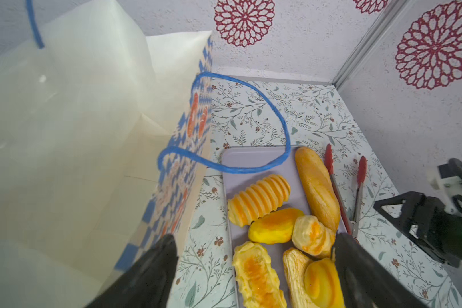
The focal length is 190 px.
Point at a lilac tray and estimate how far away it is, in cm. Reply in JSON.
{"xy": [244, 157], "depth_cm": 47.5}
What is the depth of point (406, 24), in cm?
58.4
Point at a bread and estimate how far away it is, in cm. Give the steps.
Pixel: (257, 280)
Opposite edges: (237, 283), (275, 271)
Size in pixels = sqrt((275 - 237)**2 + (283 - 271)**2) = 40 px
Physical size ~ 6.4 cm
Distance from the camera = focal length * physical size / size in pixels = 190 * 6.4 / 40 = 30.4 cm
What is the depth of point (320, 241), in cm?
34.2
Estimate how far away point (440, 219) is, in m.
0.29
